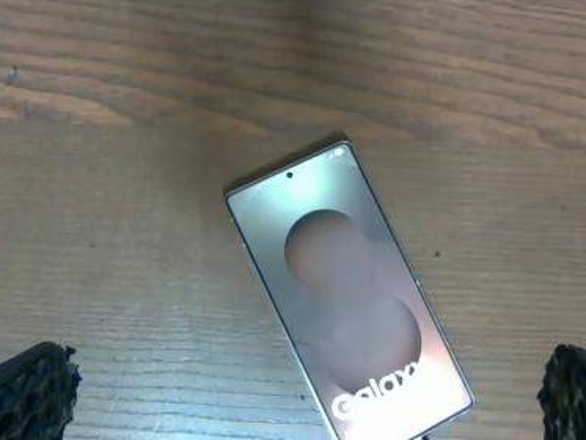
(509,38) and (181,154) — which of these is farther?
(509,38)

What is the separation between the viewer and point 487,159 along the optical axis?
0.299 metres

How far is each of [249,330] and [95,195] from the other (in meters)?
0.110

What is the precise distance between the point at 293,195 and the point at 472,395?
14.6 centimetres

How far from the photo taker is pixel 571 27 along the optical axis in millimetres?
311

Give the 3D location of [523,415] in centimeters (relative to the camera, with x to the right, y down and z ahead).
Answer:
(13.1, 11.1, 28.8)

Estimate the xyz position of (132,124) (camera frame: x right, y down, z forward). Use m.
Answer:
(-0.088, -0.052, 0.282)

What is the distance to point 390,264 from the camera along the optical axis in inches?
10.93

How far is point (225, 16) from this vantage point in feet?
0.956

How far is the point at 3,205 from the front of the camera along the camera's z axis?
27.2 centimetres

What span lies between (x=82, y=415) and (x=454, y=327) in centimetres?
20.4

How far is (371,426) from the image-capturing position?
0.272 meters

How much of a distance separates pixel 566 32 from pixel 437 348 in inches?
8.43

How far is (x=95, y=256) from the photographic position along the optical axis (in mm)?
275

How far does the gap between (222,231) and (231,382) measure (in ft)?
0.263

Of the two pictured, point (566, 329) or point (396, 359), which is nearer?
point (396, 359)

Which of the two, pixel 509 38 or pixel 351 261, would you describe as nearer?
pixel 351 261

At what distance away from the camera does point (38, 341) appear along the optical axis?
26.9 centimetres

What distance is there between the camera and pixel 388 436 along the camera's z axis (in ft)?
0.893

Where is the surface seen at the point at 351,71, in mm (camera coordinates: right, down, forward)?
(34, -88, 296)

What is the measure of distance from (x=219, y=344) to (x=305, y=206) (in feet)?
0.285
